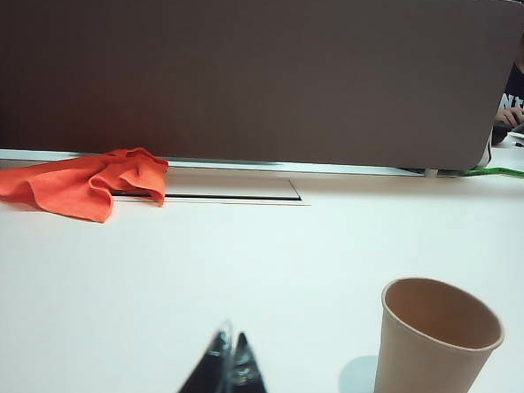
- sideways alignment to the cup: 107 mm to the right.
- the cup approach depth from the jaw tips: 101 mm.
